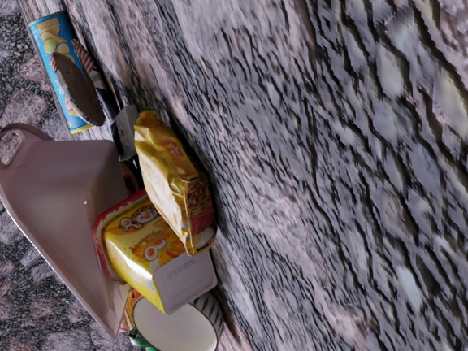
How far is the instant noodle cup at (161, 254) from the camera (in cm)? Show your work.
Edge pixels: (103, 212), (196, 298)
True size parallel to the image plane ≈ 15.1 cm
Size in pixels = √((196 − 103)² + (298 − 212)²) = 127 px
Focal length ≈ 750 px
Distance = focal length × true size / size in pixels = 750 × 15.1 / 127 = 89.2 cm
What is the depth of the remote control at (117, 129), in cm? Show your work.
Edge pixels: (105, 89), (128, 162)
True size parallel to the image plane ≈ 11.5 cm
Size in pixels = √((128 − 105)² + (162 − 89)²) = 77 px
Distance = focal length × true size / size in pixels = 750 × 11.5 / 77 = 112.0 cm
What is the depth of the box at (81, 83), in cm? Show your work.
Edge pixels: (58, 50), (97, 126)
True size parallel to the image plane ≈ 13.6 cm
Size in pixels = √((97 − 58)² + (126 − 50)²) = 85 px
Distance = focal length × true size / size in pixels = 750 × 13.6 / 85 = 120.0 cm
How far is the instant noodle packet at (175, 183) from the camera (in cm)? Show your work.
Edge pixels: (134, 124), (213, 240)
True size parallel to the image plane ≈ 14.2 cm
Size in pixels = √((213 − 134)² + (240 − 124)²) = 140 px
Distance = focal length × true size / size in pixels = 750 × 14.2 / 140 = 76.1 cm
